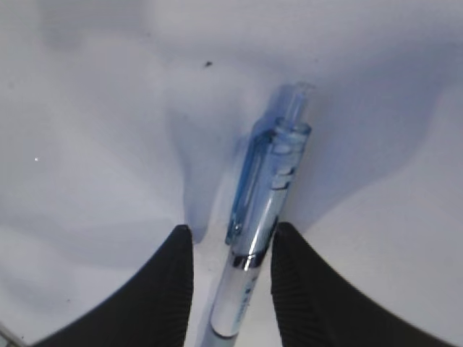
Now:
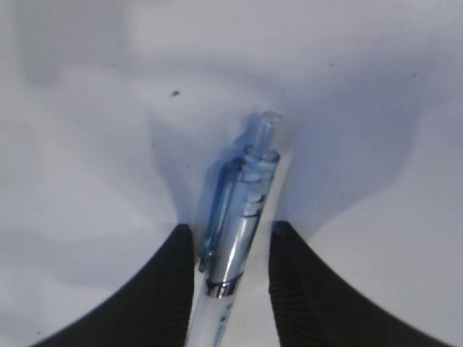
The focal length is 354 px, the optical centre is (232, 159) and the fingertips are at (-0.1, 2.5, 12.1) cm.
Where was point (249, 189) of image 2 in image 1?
[279, 161]
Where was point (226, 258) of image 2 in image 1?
[252, 231]
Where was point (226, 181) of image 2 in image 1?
[256, 153]
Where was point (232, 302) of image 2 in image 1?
[257, 275]
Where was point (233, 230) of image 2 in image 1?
[261, 203]
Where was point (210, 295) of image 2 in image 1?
[236, 266]
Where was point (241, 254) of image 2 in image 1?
[268, 227]
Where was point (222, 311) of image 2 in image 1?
[248, 283]
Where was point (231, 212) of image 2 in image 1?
[260, 184]
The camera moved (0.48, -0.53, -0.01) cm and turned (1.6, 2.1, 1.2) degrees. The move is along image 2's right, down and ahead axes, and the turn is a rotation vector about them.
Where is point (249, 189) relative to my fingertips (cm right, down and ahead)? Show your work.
In image 1: (279, 161)
Lens distortion: small
Corrected for the turn = (279, 161) rotated by (-1.6, -2.1, -1.2) degrees = (266, 170)
Shift in y = 170 - 189 = -19 px
Pixels from centre = 170 - 159 = 11 px
Depth = (focal length * move down - pixels from centre * move ahead) / shift = (354 * (-0.53) - 11 * (-0.01)) / (-19) = (-187.62 - (-0.11)) / (-19) = -187.51 / (-19) = 9.9 cm
Right of the camera = (x - centre x) * depth / focal length = (249 - 232) * 9.9 / 354 = 0.5 cm
Down from the camera = (y - centre y) * depth / focal length = (189 - 159) * 9.9 / 354 = 0.8 cm
Offset = (right, down, depth) - fingertips = (0.5, 0.8, 9.9) - (-0.1, 2.5, 12.1) = (0.6, -1.7, -2.2) cm
Would closing now pinch that exact spot? no
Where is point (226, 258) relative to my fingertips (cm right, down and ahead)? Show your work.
In image 1: (252, 231)
Lens distortion: small
Corrected for the turn = (252, 231) rotated by (-1.6, -2.1, -1.2) degrees = (241, 241)
Shift in y = 241 - 258 = -17 px
Pixels from centre = 241 - 159 = 82 px
Depth = (focal length * move down - pixels from centre * move ahead) / shift = (354 * (-0.53) - 82 * (-0.01)) / (-17) = (-187.62 - (-0.82)) / (-17) = -186.8 / (-17) = 11.0 cm
Right of the camera = (x - centre x) * depth / focal length = (226 - 232) * 11.0 / 354 = -0.2 cm
Down from the camera = (y - centre y) * depth / focal length = (258 - 159) * 11.0 / 354 = 3.1 cm
Offset = (right, down, depth) - fingertips = (-0.2, 3.1, 11.0) - (-0.1, 2.5, 12.1) = (-0.1, 0.6, -1.1) cm
Would closing now pinch that exact spot? yes
